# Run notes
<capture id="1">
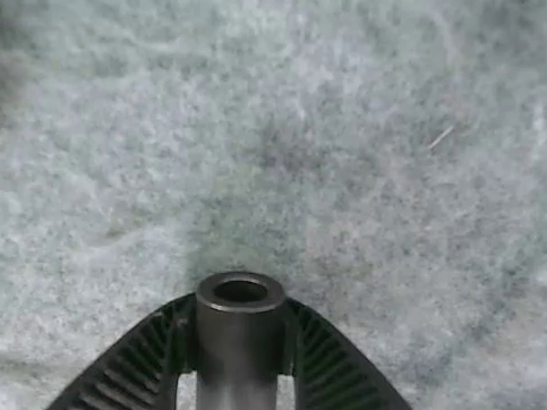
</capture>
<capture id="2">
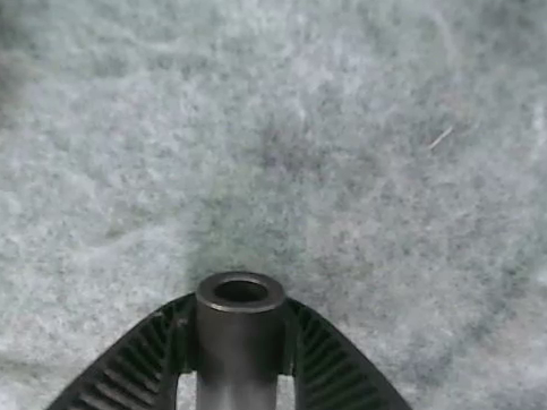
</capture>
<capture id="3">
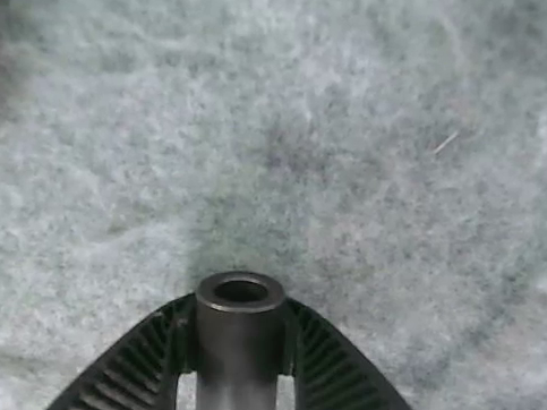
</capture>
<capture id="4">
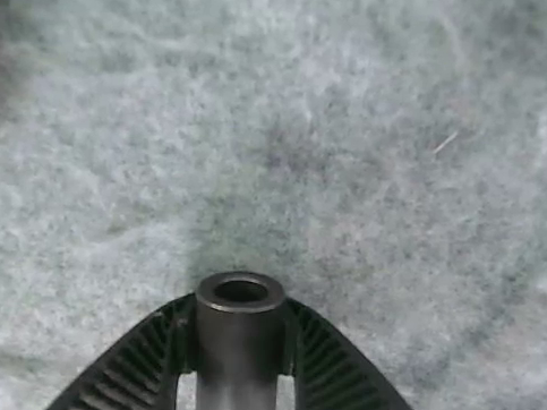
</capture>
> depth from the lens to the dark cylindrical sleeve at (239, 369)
10.5 centimeters.
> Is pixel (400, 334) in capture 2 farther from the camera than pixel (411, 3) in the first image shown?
Yes.
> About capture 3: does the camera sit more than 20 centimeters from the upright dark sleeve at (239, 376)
No.
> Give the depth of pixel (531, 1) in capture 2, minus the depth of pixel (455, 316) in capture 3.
-2.1 centimeters.
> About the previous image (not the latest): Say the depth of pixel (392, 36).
10.3 centimeters.
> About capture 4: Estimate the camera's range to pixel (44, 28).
10.4 centimeters.
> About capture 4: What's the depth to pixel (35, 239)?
11.8 centimeters.
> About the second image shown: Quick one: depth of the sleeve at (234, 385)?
10.6 centimeters.
